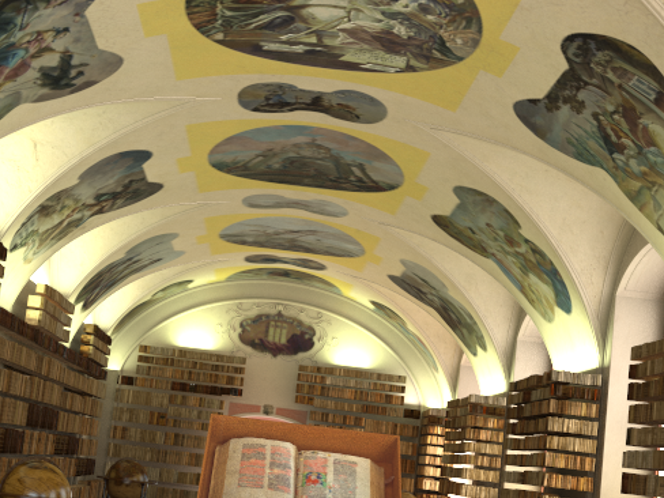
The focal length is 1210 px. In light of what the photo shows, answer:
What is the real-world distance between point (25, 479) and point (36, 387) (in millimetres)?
10932

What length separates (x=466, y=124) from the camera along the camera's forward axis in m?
18.7

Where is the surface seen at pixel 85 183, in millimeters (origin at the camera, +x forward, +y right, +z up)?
(21867, -4509, 1205)

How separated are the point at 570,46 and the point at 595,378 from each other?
26.6ft

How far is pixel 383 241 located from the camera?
2891 cm

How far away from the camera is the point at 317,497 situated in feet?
24.0

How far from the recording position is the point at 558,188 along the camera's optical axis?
20.2 m

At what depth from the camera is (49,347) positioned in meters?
25.8

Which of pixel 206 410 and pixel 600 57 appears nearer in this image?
pixel 600 57

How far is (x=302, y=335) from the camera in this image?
38.6 metres

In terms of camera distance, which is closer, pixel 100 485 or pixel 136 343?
pixel 100 485

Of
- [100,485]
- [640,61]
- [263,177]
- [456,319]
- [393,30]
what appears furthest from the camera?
[100,485]

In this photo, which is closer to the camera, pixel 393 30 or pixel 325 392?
pixel 393 30

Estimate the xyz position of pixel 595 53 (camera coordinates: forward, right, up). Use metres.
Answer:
(14.34, 3.05, 2.26)

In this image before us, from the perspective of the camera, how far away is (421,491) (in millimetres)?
38039

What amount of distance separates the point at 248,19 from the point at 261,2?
0.64 m

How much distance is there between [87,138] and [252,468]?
532 inches

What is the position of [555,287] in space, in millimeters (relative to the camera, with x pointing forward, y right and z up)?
(22445, 4101, -722)

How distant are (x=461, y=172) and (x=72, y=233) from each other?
8360 millimetres

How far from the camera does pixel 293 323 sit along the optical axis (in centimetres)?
3869

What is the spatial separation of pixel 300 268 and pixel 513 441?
13.8 m

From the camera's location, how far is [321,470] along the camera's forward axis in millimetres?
7525

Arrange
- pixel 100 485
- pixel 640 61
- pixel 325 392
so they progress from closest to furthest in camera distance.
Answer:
pixel 640 61 < pixel 100 485 < pixel 325 392
